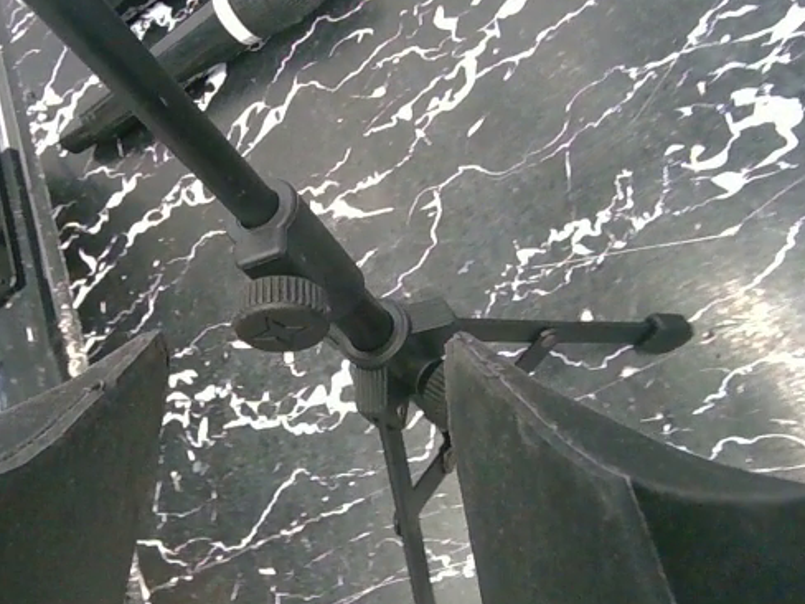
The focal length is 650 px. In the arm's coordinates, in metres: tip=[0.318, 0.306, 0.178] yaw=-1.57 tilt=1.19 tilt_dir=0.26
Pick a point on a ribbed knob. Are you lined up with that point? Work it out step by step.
Ribbed knob: pixel (282, 314)
Spot straight below the gripper: (304, 348)
Error right in the picture ≈ 0.002 m
Error up in the picture ≈ 0.006 m
Picture right, in the arm's axes = (cos(yaw), sin(yaw)) = (cos(-1.57), sin(-1.57)) = (0.001, -1.000)
Picture up, in the arm's axes = (-sin(yaw), cos(yaw)) = (1.000, 0.001)
Move = error right × picture right + error up × picture up = 0.002 × (0.001, -1.000) + 0.006 × (1.000, 0.001) = (0.006, -0.002) m
Goal = tip + move = (0.318, 0.306) + (0.006, -0.002) = (0.324, 0.304) m
Length of the move = √(0.006² + (-0.002)²) = 0.006 m
Lined up (within 0.02 m)? 0.006 < 0.02, so yes
